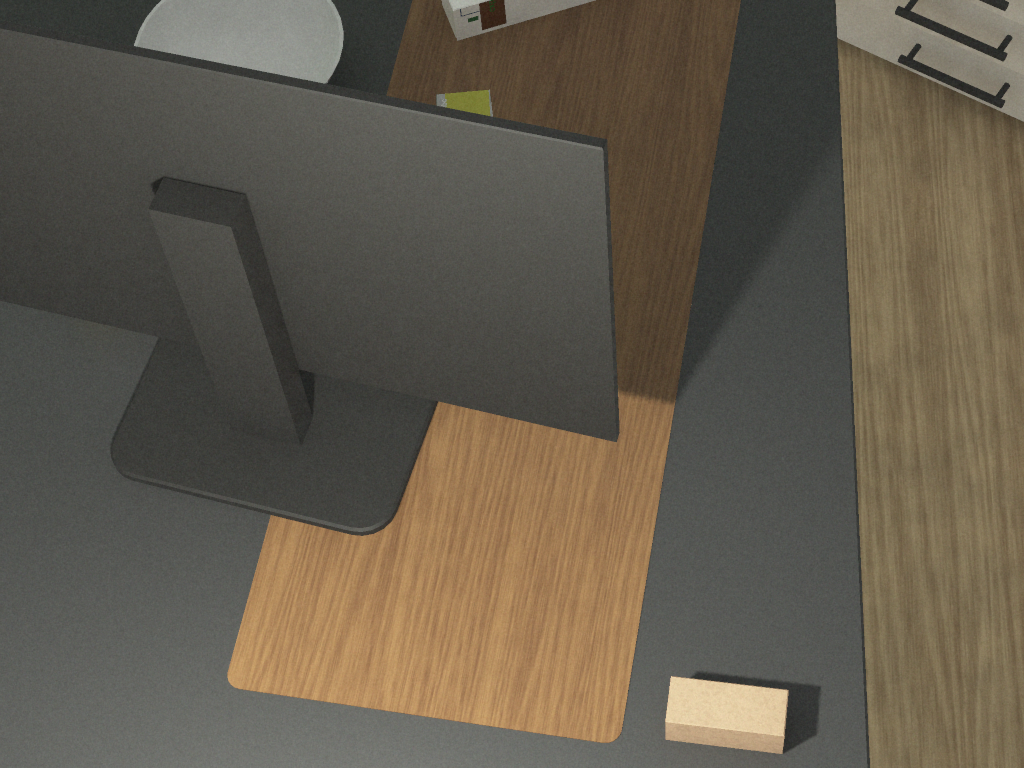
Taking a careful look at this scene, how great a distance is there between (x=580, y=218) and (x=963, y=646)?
45.46 inches

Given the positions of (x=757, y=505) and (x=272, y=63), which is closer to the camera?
(x=757, y=505)

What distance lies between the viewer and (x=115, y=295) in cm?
138.1

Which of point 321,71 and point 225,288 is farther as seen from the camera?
point 321,71

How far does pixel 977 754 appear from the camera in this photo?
2066 mm

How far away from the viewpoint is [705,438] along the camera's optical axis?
142.7 cm

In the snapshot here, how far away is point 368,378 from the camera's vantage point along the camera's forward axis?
54.04 inches

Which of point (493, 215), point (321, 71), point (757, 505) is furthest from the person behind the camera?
point (321, 71)

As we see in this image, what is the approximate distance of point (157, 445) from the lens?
1.443 metres

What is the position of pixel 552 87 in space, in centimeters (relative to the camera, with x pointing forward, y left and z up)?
(160.6, -3.3, 24.0)

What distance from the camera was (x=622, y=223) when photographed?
1531 millimetres

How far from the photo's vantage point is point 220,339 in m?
1.331

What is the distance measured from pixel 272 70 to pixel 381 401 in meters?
0.342

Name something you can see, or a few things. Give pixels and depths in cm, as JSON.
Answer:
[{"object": "box", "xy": [726, 714], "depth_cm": 128.2}]

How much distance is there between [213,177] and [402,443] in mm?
294

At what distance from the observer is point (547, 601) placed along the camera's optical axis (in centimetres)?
136.7

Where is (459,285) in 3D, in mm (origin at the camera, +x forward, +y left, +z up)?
(1234, 33, 61)

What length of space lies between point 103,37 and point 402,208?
23.37 inches
